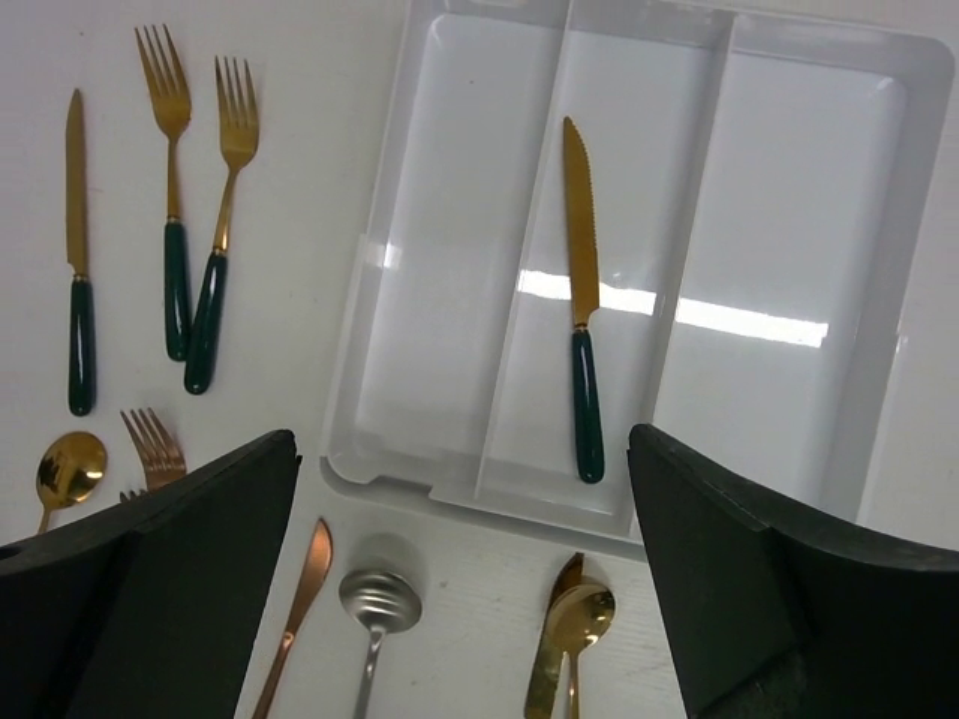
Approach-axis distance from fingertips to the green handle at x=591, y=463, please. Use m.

Looking down the gripper's axis, the fingertips are behind the green handle at x=591, y=463 by 0.081 m.

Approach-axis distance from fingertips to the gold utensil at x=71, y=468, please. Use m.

Looking down the gripper's axis, the fingertips are behind the gold utensil at x=71, y=468 by 0.102 m.

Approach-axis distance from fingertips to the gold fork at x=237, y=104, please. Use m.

Looking down the gripper's axis, the fingertips are behind the gold fork at x=237, y=104 by 0.254 m.

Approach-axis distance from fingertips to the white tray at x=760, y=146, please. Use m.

Looking down the gripper's axis, the fingertips are behind the white tray at x=760, y=146 by 0.207 m.

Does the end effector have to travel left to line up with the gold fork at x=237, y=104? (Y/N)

Y.

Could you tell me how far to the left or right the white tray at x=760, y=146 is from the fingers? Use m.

I need to move sideways to line up with the white tray at x=760, y=146, and the move is 0.154 m right.

